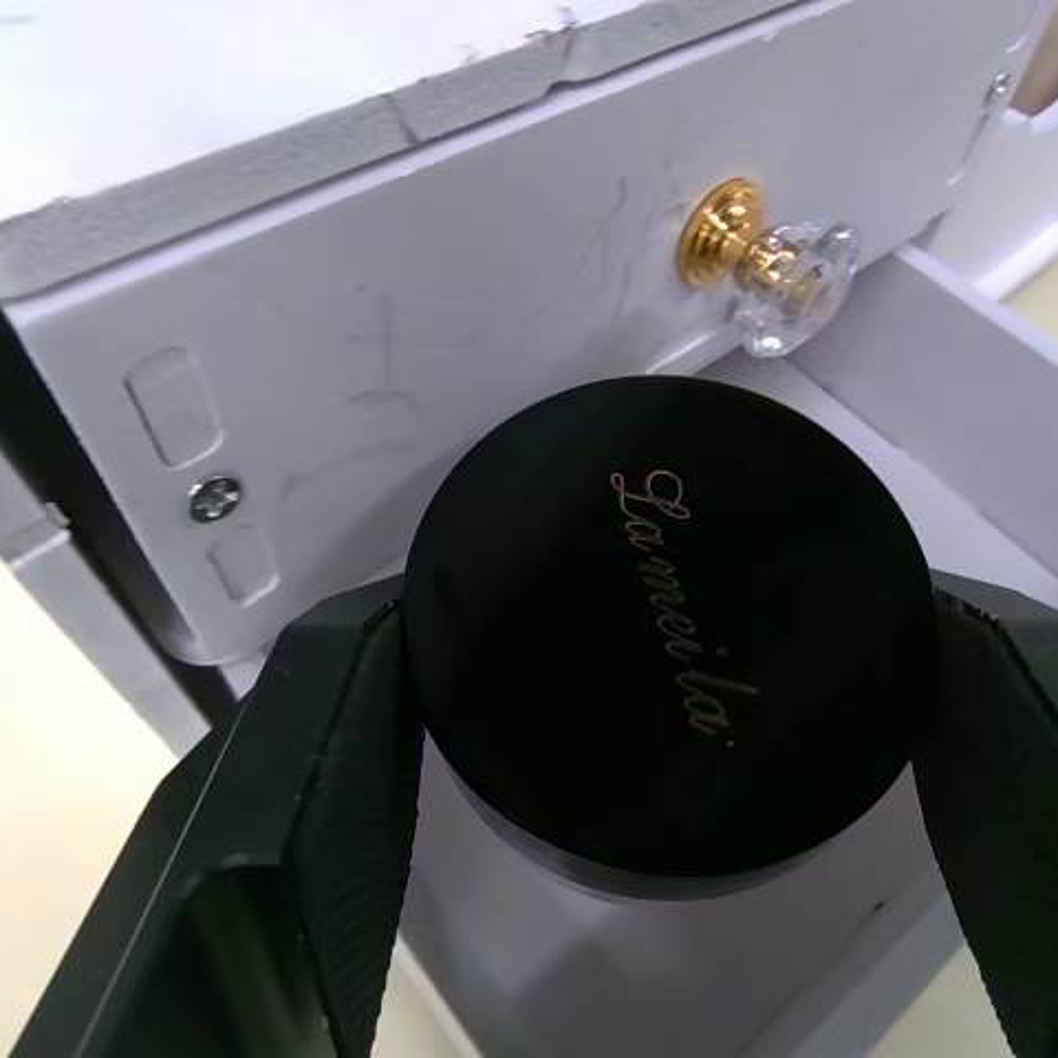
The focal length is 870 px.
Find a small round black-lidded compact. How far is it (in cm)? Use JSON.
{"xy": [671, 594], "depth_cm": 8.2}
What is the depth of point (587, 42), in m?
0.08
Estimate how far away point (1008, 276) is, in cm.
23.3
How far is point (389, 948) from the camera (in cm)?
7.7
